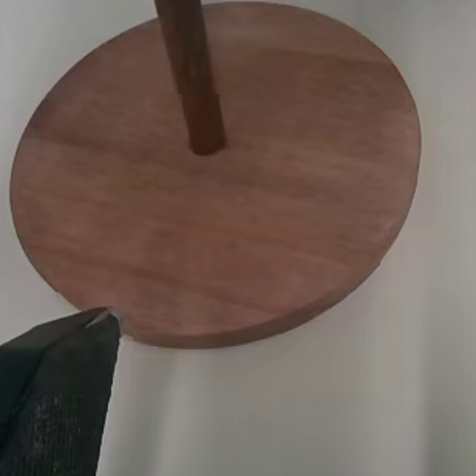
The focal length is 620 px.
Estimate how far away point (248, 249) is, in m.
0.189
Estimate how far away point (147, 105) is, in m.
0.221
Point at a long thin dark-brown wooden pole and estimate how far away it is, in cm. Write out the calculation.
Position in the image: (180, 42)
Edge pixels: (160, 27), (203, 19)
Span in pixels = sqrt((203 - 160)^2 + (27 - 19)^2) = 44 px
Physical span ≈ 1.2 cm
Distance = focal length * physical span / span in pixels = 620 * 1.2 / 44 = 16.9 cm
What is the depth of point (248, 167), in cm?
20.4
